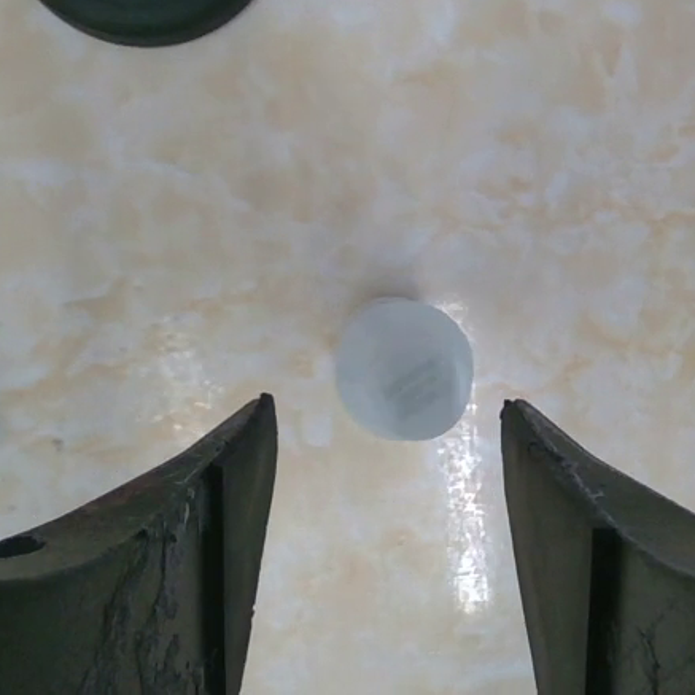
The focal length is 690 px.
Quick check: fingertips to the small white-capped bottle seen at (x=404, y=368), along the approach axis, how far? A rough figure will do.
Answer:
Approximately 3 cm
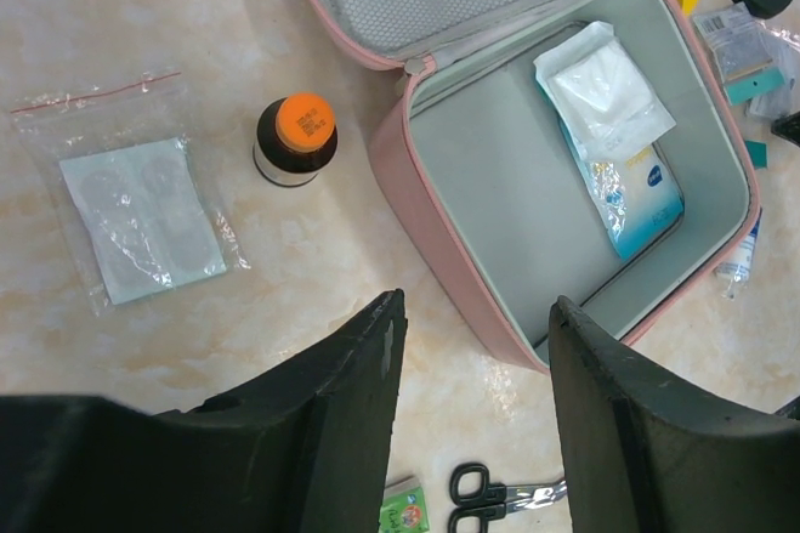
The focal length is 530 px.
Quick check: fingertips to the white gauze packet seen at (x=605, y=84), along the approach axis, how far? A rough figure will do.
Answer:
Approximately 29 cm
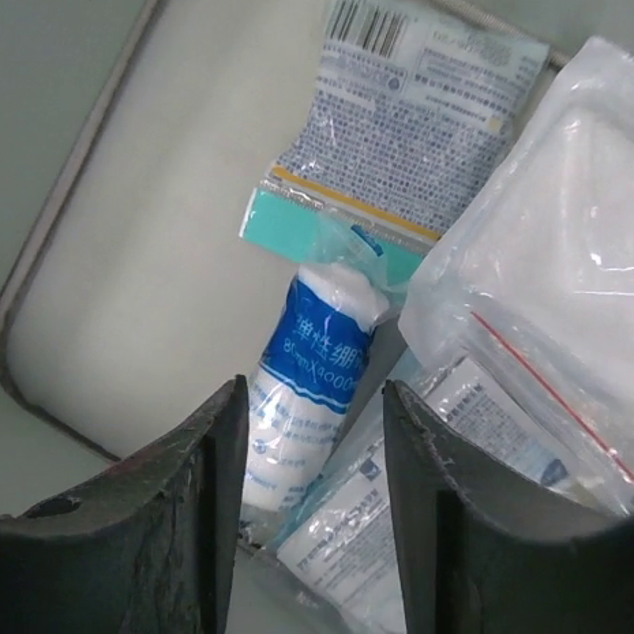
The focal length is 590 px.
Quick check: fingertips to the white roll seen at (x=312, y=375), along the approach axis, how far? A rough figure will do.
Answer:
Approximately 2 cm
